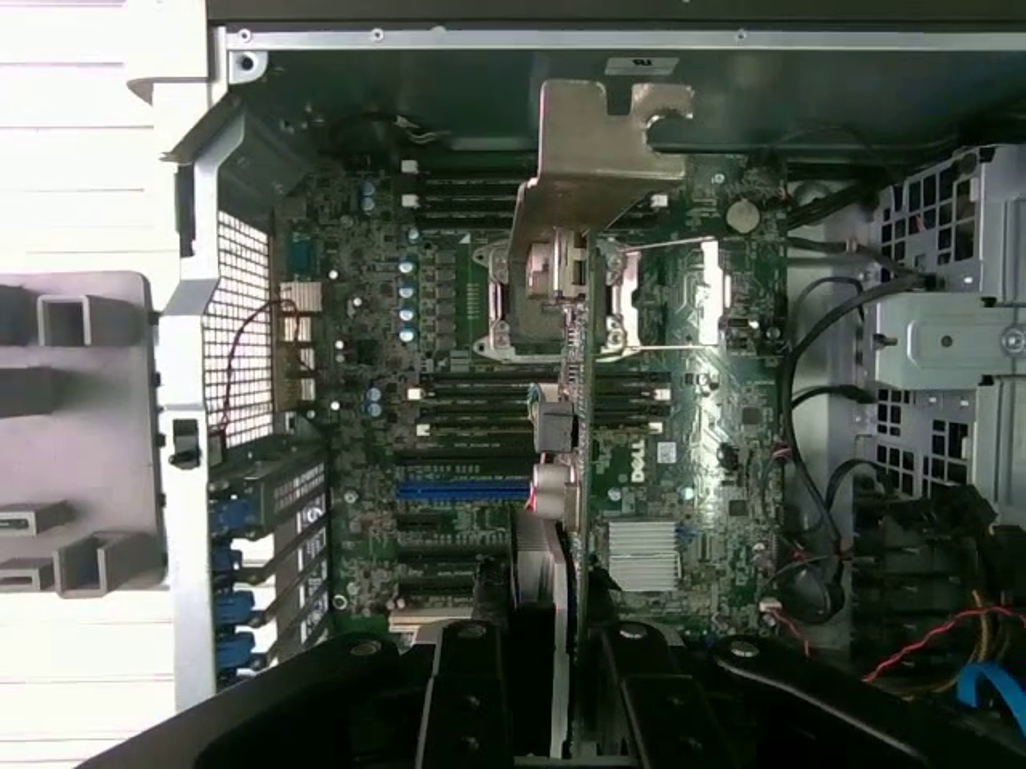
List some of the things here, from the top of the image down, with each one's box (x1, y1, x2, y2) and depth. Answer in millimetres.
1. black cable: [768, 123, 906, 184]; 373 mm
2. green motherboard: [276, 154, 786, 634]; 376 mm
3. black cable: [787, 160, 880, 183]; 393 mm
4. black cable: [786, 179, 887, 231]; 398 mm
5. black cable: [787, 237, 912, 274]; 401 mm
6. gray plastic tray: [0, 272, 165, 598]; 408 mm
7. black cable: [779, 274, 927, 546]; 316 mm
8. black cable: [792, 384, 877, 409]; 402 mm
9. black cable: [826, 458, 896, 509]; 377 mm
10. silver heatsink: [609, 521, 681, 593]; 393 mm

